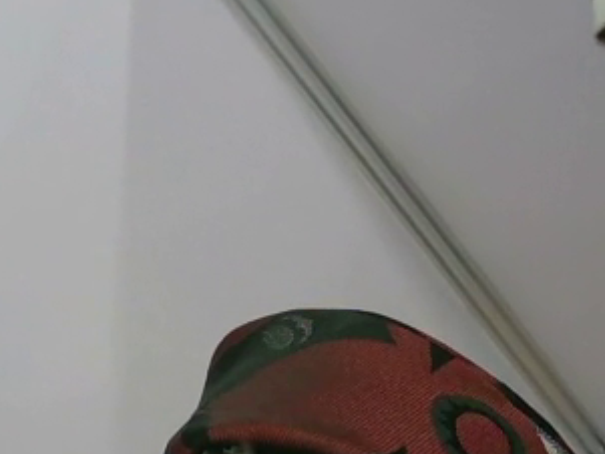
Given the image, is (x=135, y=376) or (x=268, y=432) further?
(x=135, y=376)

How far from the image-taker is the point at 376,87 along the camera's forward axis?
902 millimetres

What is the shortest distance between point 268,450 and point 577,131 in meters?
0.74

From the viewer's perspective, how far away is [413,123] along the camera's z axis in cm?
90.2

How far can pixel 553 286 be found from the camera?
92.1 centimetres

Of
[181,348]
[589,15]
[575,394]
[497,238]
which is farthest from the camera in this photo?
[575,394]

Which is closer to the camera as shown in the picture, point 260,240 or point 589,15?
point 589,15

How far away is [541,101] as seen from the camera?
2.601 feet

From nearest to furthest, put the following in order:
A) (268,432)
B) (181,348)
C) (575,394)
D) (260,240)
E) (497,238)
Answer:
(268,432) → (181,348) → (260,240) → (497,238) → (575,394)

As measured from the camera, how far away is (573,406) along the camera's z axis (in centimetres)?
101.0

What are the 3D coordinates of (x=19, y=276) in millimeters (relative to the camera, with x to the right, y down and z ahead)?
(-255, 45, 705)

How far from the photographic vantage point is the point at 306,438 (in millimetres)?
106

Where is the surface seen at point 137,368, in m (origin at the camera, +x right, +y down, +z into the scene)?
(-0.156, 0.135, 0.738)

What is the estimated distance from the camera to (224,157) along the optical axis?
33.75 inches

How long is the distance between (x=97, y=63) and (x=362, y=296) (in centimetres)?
37.9

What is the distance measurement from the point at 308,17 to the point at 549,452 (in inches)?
32.49

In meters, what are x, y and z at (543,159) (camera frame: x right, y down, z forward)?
(0.249, -0.068, 0.829)

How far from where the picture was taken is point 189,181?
0.83 m

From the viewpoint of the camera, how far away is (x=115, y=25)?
0.83 m

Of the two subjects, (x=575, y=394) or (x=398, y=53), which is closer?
(x=398, y=53)

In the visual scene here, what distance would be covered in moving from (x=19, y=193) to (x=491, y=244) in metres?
0.53

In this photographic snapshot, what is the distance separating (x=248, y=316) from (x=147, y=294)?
0.11 m
